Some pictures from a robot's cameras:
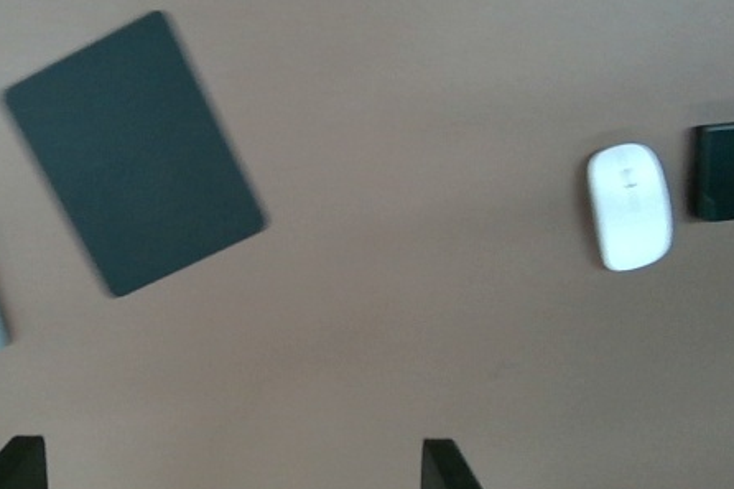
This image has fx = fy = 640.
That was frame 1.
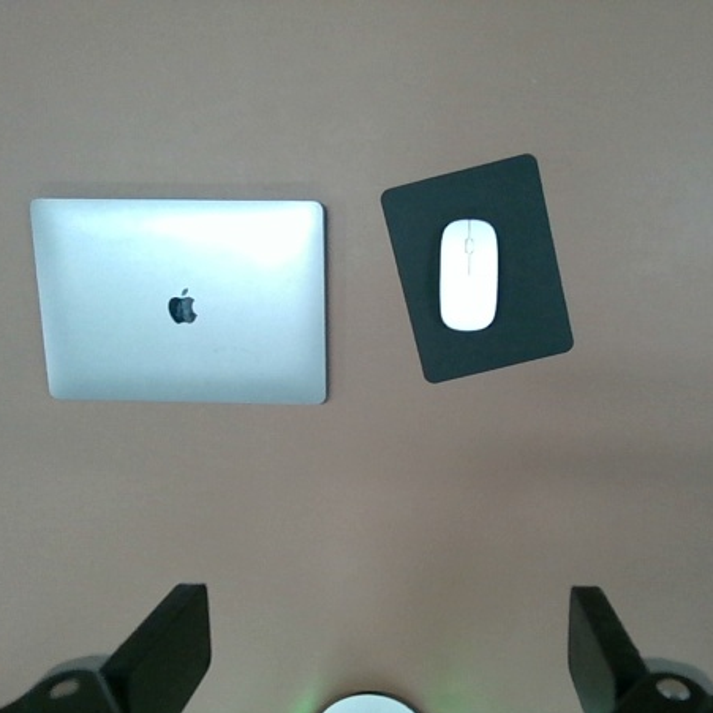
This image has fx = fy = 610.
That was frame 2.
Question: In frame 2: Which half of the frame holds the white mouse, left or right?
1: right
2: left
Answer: 1

